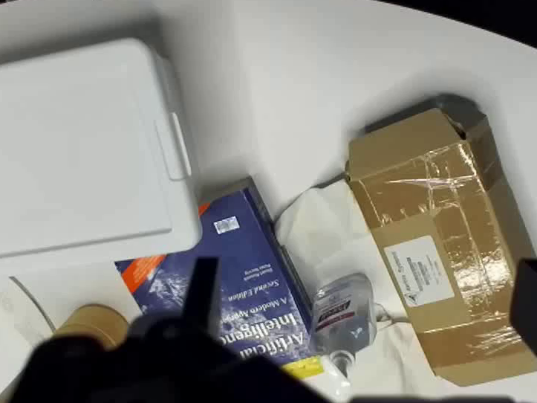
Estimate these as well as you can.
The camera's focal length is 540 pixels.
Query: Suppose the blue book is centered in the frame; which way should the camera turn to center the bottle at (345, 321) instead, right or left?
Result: right
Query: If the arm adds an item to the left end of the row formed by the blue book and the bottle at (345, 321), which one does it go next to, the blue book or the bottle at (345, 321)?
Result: the blue book
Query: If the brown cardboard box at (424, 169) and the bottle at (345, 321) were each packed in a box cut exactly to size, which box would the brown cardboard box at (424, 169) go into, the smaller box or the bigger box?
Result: the bigger box
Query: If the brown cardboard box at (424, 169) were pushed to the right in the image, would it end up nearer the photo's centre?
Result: no
